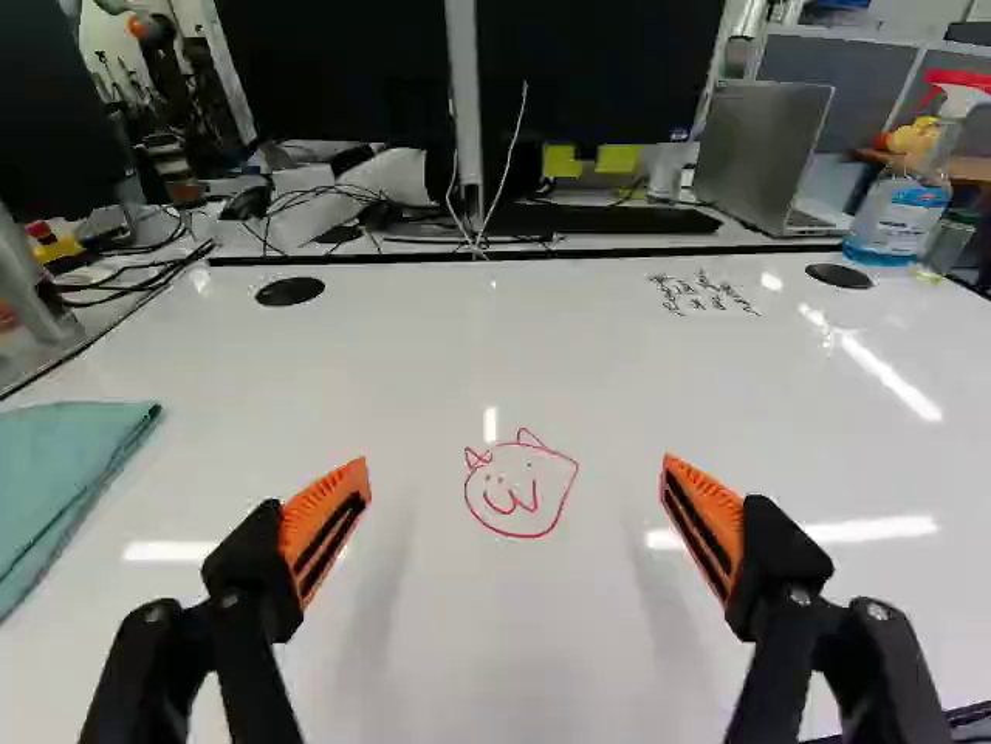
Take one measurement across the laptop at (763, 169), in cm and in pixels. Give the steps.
Actual size ≈ 26.8 cm
Edges: (761, 82), (766, 234)
Size in the image = √((766 - 761)² + (234 - 82)²) = 152 px
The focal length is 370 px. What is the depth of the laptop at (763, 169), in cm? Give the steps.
Distance from the camera = focal length × actual size / size in the image = 370 × 26.8 / 152 = 65.2 cm
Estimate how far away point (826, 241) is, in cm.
67.2
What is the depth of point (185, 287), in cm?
53.3
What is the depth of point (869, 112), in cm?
216.6
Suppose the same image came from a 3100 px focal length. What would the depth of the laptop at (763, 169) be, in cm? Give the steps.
Distance from the camera = focal length × actual size / size in the image = 3100 × 26.8 / 152 = 546.6 cm
